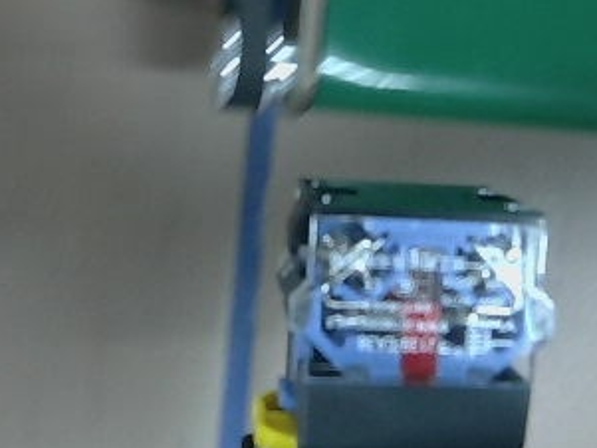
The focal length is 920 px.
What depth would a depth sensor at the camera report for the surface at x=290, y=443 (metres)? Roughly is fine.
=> 0.14 m
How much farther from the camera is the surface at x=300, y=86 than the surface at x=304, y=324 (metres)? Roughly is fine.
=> 0.13 m
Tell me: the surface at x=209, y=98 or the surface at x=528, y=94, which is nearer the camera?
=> The surface at x=528, y=94
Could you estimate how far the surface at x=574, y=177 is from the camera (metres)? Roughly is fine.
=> 0.37 m
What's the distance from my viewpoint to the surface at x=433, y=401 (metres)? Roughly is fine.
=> 0.14 m
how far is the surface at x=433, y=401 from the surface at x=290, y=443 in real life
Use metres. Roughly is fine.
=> 0.02 m
